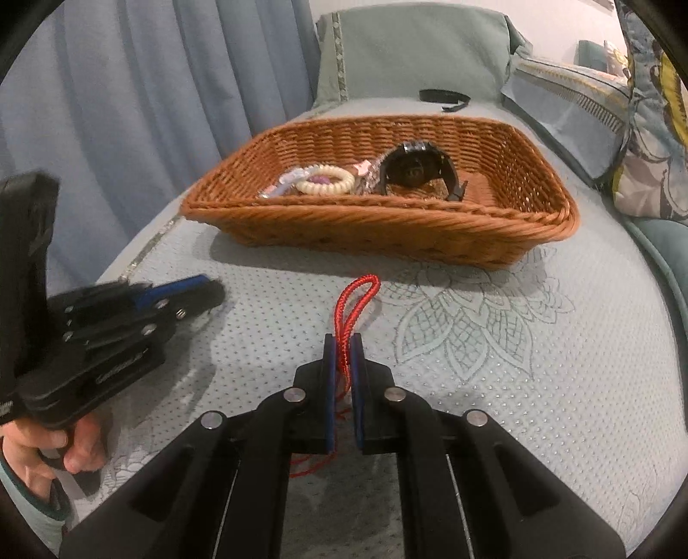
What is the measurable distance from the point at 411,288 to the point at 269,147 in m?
0.233

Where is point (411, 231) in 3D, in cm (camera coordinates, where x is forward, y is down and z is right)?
(14.2, -2.6, 3.8)

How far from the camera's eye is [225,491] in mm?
51

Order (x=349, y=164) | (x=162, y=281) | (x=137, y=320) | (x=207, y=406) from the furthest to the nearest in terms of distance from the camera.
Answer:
(x=349, y=164)
(x=162, y=281)
(x=207, y=406)
(x=137, y=320)

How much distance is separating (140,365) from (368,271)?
0.483ft

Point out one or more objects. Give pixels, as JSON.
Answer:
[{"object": "basket", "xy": [387, 232]}, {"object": "red cord", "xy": [355, 310]}]

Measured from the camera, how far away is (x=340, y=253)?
196 mm

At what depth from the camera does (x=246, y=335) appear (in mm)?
160

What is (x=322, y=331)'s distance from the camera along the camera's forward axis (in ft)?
0.504

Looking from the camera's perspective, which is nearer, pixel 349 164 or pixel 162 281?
pixel 162 281

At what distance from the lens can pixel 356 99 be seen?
86.1 cm

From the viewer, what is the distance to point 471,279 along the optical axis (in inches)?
6.32

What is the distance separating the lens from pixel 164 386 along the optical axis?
0.459 ft

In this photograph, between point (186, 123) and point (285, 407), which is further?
point (186, 123)

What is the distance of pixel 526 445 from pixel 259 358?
6.10 inches

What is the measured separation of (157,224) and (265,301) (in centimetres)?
31.3

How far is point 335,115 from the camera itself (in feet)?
2.054

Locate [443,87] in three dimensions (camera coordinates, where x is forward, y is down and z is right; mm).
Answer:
(731, -701, 368)
